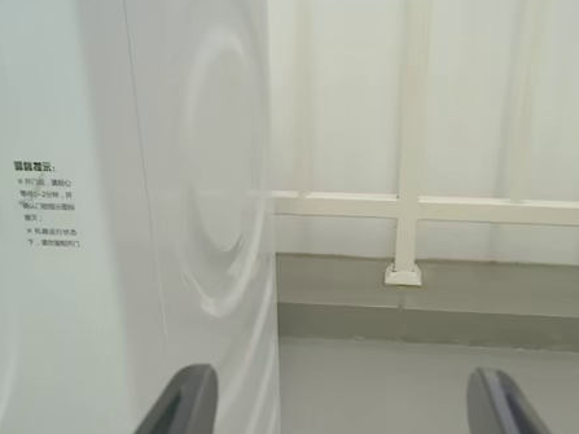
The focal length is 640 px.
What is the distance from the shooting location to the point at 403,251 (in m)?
1.296

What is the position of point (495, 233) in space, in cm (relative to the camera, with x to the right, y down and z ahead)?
(45.1, 3.6, 140.3)

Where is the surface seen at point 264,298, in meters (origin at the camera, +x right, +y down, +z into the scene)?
(-0.031, 0.097, 0.758)

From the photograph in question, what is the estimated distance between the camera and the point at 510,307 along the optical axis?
119.0 centimetres

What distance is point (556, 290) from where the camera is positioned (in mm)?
1259

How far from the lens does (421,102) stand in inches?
48.78

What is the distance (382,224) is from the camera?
1.378 meters

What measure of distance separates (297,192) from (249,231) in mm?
698

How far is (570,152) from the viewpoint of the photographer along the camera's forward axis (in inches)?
50.49

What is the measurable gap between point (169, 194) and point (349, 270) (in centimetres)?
96.2

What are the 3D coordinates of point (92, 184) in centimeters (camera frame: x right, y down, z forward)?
(-10.3, -1.6, 34.5)

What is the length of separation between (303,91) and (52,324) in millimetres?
1022

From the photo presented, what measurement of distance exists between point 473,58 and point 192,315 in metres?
0.981

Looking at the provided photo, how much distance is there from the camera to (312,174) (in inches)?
54.14

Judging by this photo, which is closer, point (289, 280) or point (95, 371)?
point (95, 371)

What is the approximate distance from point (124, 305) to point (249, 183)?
0.306 m

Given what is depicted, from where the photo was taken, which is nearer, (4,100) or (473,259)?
(4,100)

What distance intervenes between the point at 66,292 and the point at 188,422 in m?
0.295

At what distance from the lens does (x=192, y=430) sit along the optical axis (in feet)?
0.300

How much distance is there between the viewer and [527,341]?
1.163 meters

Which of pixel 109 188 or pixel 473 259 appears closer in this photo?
pixel 109 188
